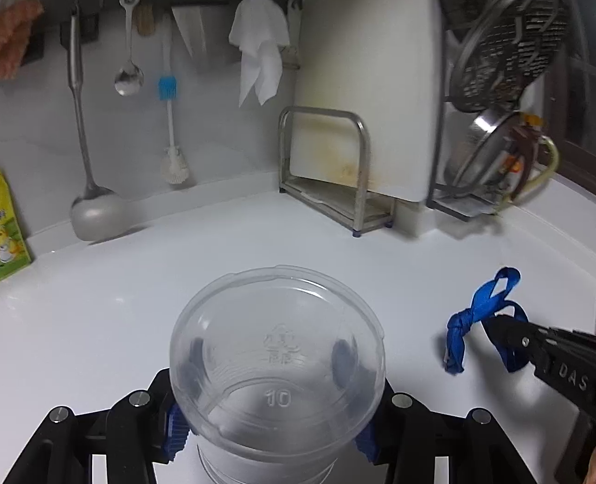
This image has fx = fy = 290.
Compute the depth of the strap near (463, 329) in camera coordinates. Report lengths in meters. 0.175 meters.
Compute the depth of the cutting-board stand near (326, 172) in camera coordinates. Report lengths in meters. 0.428 meters.
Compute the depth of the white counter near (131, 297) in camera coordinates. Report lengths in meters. 0.267 meters.
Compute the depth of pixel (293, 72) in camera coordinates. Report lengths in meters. 0.450 meters.
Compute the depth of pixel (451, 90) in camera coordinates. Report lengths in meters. 0.310 meters.
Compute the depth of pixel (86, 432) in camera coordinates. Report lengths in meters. 0.053 meters.
